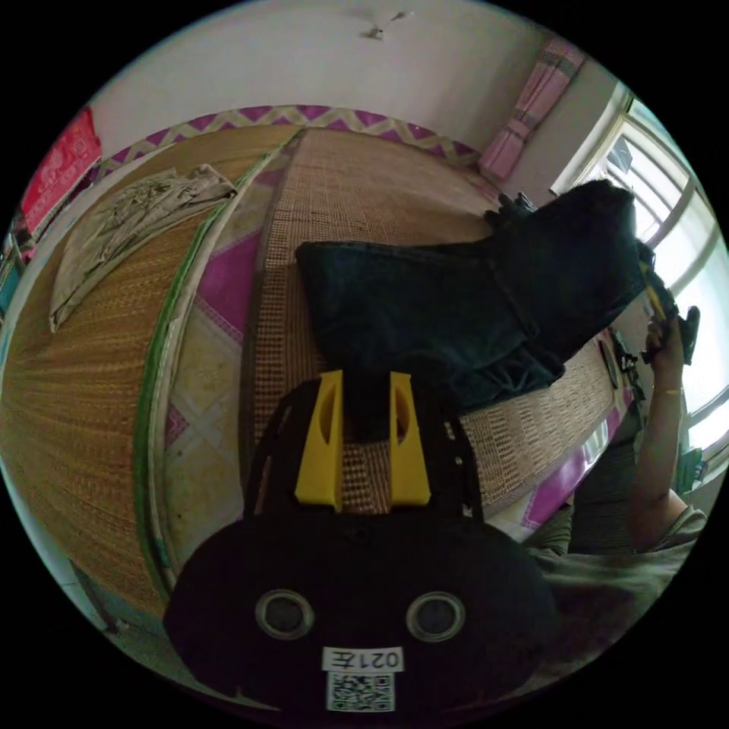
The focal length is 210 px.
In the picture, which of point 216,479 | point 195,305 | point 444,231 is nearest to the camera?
point 216,479

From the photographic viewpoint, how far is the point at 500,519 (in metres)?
0.197

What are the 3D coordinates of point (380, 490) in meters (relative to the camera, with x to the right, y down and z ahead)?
(0.010, 0.108, 0.179)

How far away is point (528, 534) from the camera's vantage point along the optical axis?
0.198 meters

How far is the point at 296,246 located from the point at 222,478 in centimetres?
30.1

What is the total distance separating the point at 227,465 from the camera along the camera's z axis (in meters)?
0.160

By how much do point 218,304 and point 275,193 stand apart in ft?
1.019

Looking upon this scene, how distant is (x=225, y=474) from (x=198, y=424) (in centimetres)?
5.6

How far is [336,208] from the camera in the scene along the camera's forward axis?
33.7 centimetres

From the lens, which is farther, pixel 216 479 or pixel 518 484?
pixel 518 484

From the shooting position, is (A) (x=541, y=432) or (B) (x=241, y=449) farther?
(A) (x=541, y=432)

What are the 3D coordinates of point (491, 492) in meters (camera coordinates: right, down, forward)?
(0.143, 0.142, 0.204)

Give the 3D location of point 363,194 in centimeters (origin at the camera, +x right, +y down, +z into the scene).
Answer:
(-1.5, -41.3, 39.8)

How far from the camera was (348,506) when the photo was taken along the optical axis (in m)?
0.166

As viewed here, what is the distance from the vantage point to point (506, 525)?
0.645 ft

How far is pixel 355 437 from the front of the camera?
19.2 cm

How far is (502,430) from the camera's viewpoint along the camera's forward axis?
0.242m

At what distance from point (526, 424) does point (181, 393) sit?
0.436 m

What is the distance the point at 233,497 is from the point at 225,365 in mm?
131

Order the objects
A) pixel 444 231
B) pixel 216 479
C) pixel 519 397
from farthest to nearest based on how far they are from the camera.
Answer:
pixel 444 231, pixel 519 397, pixel 216 479

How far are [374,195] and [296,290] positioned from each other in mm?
376

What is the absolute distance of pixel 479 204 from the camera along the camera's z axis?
0.650 metres

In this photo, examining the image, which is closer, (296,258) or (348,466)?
(348,466)
